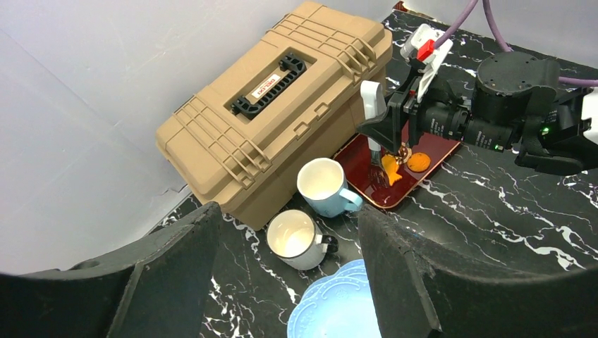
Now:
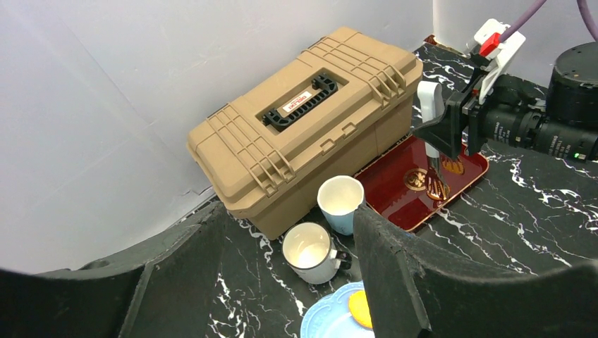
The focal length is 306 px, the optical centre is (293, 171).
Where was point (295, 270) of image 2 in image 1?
[283, 260]
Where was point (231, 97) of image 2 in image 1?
[197, 88]
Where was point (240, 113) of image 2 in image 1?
[207, 104]
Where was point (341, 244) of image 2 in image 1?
[327, 227]
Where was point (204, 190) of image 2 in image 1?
[183, 187]
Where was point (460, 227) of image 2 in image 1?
[442, 197]
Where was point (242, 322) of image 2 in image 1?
[235, 316]
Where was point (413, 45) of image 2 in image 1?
[382, 13]
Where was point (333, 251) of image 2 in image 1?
[318, 236]
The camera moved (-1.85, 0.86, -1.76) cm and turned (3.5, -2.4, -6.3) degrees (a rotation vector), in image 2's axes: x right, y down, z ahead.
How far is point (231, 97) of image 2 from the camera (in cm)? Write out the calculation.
In image 1: (197, 88)
Lens distortion: small
With the camera's turn undone = (197, 88) rotated by (-3.5, 2.4, 6.3) degrees = (221, 100)
Shift in x = 221 − 231 = -10 px
Pixels from centre = 221 − 293 = -72 px
Depth = (focal length × move right − pixels from centre × move ahead) ÷ shift = (306 × (-1.85) − (-72) × (-1.76)) ÷ (-10) = (-566.1 − 126.72) ÷ (-10) = -692.82 ÷ (-10) = 69.3 cm
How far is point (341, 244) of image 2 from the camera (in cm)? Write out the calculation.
In image 1: (327, 227)
Lens distortion: small
With the camera's turn undone = (327, 227) rotated by (-3.5, 2.4, 6.3) degrees = (333, 251)
Shift in x = 333 − 341 = -8 px, too small to triangulate
Depth by eye ≈ 60.2 cm
